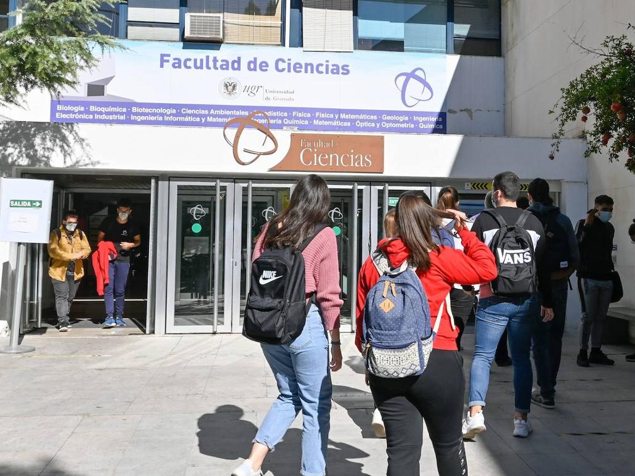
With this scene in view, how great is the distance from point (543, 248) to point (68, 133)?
23.0ft

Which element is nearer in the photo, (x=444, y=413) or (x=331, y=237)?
(x=444, y=413)

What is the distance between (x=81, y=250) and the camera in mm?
10038

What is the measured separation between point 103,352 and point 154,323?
140 cm

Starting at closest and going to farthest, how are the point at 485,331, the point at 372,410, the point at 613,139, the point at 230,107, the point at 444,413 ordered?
the point at 444,413 → the point at 485,331 → the point at 372,410 → the point at 613,139 → the point at 230,107

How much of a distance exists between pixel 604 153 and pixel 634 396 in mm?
4684

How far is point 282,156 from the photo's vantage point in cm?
962

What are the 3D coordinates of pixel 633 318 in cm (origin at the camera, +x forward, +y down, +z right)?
(825, 100, 396)

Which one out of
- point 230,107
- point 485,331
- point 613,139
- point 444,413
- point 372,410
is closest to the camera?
point 444,413

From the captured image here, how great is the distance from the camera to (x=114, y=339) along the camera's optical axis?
9.38 metres

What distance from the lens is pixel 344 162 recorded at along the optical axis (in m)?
9.67

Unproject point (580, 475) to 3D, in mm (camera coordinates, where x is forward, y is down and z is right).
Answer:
(4027, 1450, 1611)

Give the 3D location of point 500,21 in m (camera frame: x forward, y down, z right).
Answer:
(13.70, -4.50, 3.80)

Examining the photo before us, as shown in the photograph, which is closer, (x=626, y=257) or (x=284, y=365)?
(x=284, y=365)

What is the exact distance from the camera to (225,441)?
470 cm

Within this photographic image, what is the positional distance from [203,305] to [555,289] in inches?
223

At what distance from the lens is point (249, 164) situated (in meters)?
9.53

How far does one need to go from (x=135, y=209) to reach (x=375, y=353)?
37.7ft

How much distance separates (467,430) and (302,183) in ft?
6.71

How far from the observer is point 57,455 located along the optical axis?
4.42m

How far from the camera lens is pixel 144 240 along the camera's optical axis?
14518 mm

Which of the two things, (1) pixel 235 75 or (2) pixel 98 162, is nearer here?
(2) pixel 98 162

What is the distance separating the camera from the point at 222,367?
7.39m
